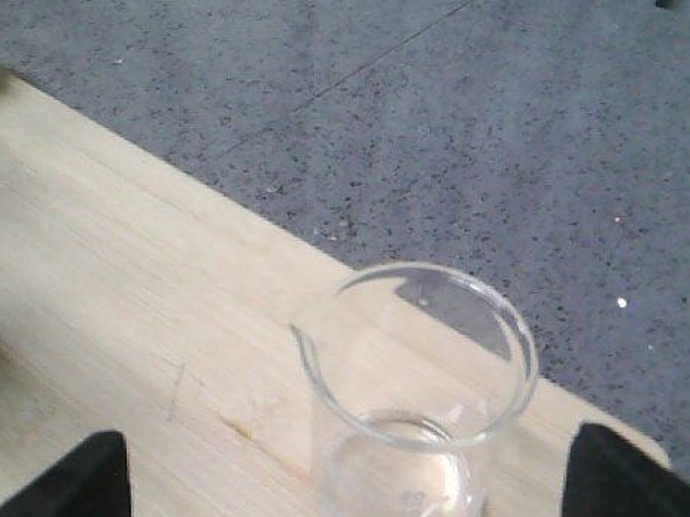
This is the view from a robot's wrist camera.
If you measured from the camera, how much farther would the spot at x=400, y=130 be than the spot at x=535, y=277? 7.0 centimetres.
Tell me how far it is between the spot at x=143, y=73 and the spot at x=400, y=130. 13.4 centimetres.
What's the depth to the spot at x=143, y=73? 37.5 centimetres.
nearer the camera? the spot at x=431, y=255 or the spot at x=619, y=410 The spot at x=619, y=410.
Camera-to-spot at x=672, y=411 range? 23.8 centimetres.
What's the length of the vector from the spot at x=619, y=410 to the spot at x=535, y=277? 6.3 centimetres.
